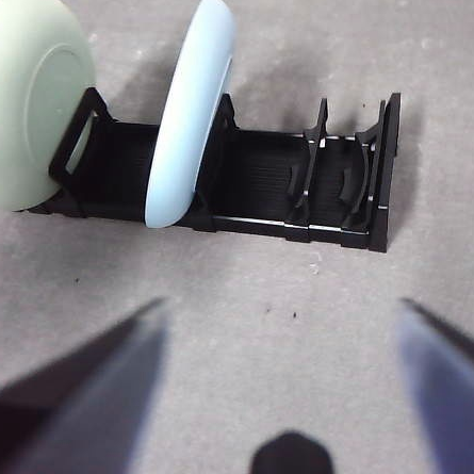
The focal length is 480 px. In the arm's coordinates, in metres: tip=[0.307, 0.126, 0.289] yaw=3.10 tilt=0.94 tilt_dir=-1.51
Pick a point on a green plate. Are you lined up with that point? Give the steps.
Green plate: pixel (27, 96)
Where the gripper would land if lowered straight down: (329, 446)
Error right in the picture ≈ -0.222 m
Error up in the picture ≈ 0.233 m
Picture right, in the arm's axes = (cos(yaw), sin(yaw)) = (cos(3.10), sin(3.10)) = (-0.999, 0.042)
Picture up, in the arm's axes = (-sin(yaw), cos(yaw)) = (-0.042, -0.999)
Move = error right × picture right + error up × picture up = -0.222 × (-0.999, 0.042) + 0.233 × (-0.042, -0.999) = (0.212, -0.242) m
New position = tip + move = (0.307, 0.126) + (0.212, -0.242) = (0.519, -0.116) m
Distance to move = √(0.212² + (-0.242)²) = 0.322 m
Lined up (within 0.02 m)? 0.322 ≥ 0.02, so no
